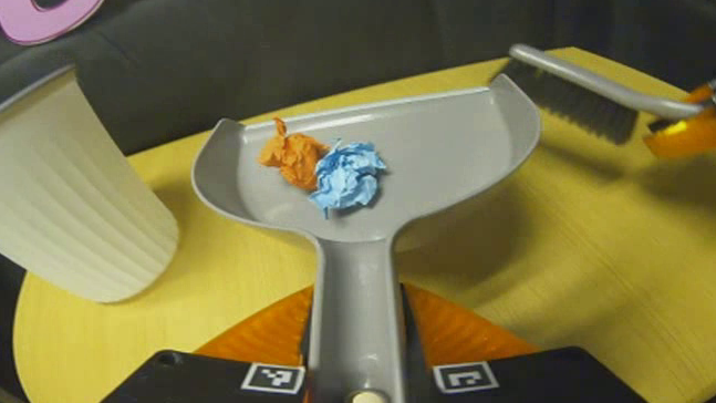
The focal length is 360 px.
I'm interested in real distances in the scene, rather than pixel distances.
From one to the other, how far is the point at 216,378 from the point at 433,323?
0.07 metres

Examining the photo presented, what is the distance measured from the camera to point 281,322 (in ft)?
0.36

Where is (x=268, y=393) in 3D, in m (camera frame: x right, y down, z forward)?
(-0.020, 0.049, 0.067)

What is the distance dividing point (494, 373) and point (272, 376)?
5.2 cm

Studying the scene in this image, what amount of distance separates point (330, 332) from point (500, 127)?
16.2cm

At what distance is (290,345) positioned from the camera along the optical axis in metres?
0.10

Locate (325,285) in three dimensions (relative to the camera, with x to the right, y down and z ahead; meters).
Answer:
(-0.011, 0.033, 0.119)

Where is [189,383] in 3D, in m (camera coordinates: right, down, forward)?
(-0.039, 0.050, 0.066)

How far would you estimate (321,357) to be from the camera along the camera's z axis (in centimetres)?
9.5

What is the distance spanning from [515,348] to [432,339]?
25mm

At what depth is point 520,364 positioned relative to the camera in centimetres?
7.3

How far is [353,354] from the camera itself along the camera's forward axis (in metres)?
0.10

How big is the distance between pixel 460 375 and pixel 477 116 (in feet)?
0.58

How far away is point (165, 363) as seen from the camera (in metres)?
0.07

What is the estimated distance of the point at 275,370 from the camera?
77 millimetres

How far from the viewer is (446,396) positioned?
6.5 centimetres

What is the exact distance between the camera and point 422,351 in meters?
0.09
